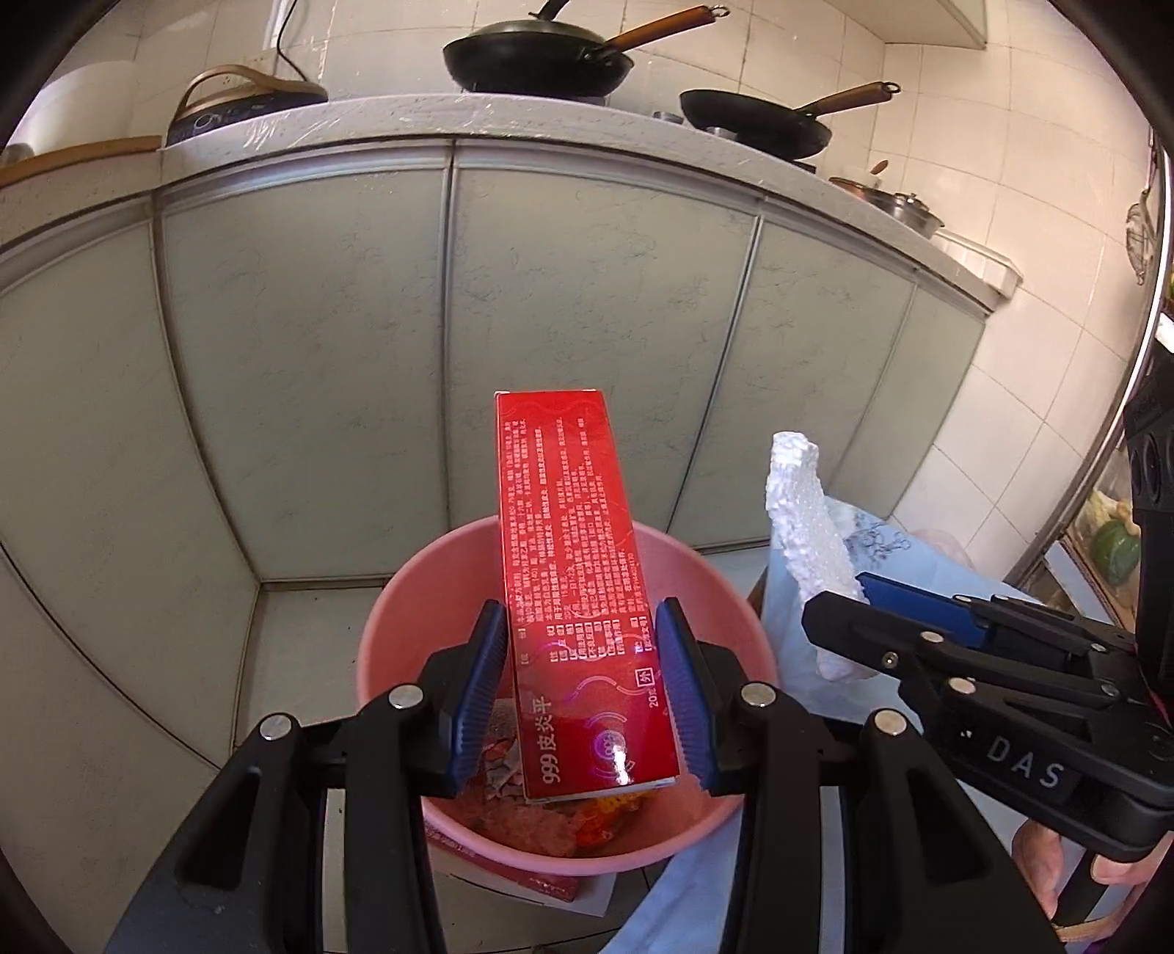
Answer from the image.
<question>Not the length, the width: how wide is the red medicine box, in m?</question>
<answer>0.039 metres.</answer>
<question>Let me know the depth of the red medicine box. Give it in m.</question>
<answer>0.111 metres.</answer>
<question>How far off is the pink bin from whoever took this picture, in m?</question>
<answer>0.259 metres.</answer>
